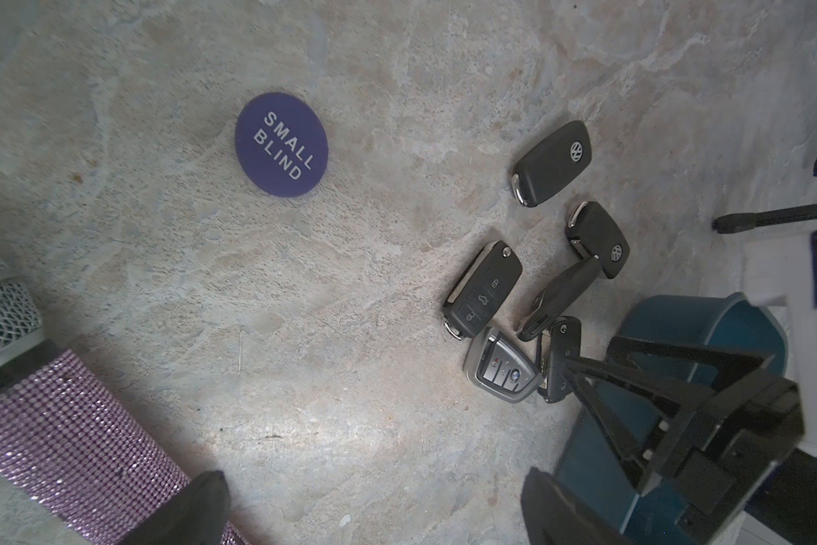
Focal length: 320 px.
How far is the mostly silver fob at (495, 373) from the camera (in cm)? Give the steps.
Physical size ≈ 3.9 cm
Edge pixels: (482, 388), (519, 348)
Size in pixels = √((519 - 482)² + (388 - 348)²) = 54 px
Distance = focal length × physical size / size in pixels = 320 × 3.9 / 54 = 23.1 cm
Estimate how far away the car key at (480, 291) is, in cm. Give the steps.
Physical size ≈ 6.7 cm
Edge pixels: (450, 332), (512, 249)
Size in pixels = √((512 - 450)² + (332 - 249)²) = 104 px
Distance = focal length × physical size / size in pixels = 320 × 6.7 / 104 = 20.6 cm
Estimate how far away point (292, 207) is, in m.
0.175
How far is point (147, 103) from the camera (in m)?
0.144
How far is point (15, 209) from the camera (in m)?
0.134
